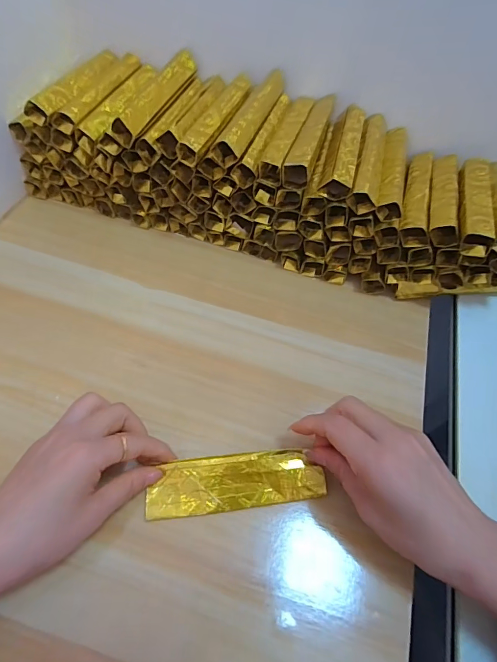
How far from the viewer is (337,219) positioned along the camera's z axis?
14.18 inches

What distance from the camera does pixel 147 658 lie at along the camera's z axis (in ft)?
0.75

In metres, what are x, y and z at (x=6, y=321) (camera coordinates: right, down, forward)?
(-0.217, -0.008, 0.348)

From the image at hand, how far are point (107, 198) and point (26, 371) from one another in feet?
0.67

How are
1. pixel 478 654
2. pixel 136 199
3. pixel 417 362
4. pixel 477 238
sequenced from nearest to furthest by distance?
pixel 478 654 < pixel 477 238 < pixel 417 362 < pixel 136 199

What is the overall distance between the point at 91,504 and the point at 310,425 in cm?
14.6

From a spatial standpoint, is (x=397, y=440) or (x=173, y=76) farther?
(x=173, y=76)

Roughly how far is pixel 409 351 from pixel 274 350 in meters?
0.13

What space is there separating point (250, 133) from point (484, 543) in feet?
1.14

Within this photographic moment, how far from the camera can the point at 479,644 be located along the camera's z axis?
237mm

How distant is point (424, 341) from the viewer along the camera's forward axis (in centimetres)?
37.7

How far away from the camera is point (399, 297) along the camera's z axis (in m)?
0.40

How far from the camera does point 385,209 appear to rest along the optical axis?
13.55 inches

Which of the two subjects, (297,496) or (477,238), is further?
(477,238)

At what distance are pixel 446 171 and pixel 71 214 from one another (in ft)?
1.32

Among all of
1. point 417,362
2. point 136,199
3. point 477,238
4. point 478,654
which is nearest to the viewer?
point 478,654

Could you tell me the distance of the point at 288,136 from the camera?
1.198 feet

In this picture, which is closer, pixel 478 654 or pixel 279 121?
pixel 478 654

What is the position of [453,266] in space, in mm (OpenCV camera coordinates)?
(188, -60, 357)

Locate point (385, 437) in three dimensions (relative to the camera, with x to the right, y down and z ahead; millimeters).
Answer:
(85, 66, 239)

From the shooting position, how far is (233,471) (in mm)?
281

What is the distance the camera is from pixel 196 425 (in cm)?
31.1

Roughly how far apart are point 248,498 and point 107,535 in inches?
3.87
